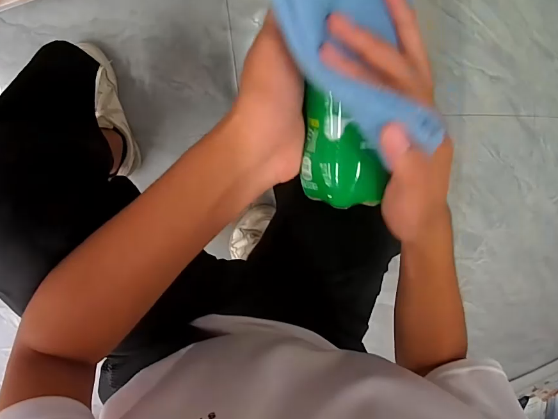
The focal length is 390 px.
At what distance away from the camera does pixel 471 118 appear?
881mm

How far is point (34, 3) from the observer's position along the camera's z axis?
22.54 inches

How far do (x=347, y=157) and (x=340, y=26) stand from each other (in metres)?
0.090

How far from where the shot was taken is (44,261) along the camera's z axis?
0.254 metres

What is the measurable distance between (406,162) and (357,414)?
0.181 m

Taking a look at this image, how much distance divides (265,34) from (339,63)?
5.4 cm

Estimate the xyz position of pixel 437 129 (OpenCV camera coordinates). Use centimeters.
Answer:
(8.8, -4.4, 20.1)

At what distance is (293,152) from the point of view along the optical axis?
261 mm

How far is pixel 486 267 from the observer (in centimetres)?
105.6

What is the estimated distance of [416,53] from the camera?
218 mm

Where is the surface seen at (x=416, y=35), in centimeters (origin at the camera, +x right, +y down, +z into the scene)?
(8.7, -10.7, 21.5)

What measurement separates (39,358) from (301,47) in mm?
277

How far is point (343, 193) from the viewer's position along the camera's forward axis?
26.0cm

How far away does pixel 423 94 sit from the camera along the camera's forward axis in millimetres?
220

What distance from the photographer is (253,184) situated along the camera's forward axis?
260 millimetres

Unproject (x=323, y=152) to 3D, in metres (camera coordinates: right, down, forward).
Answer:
(0.030, -0.038, 0.258)
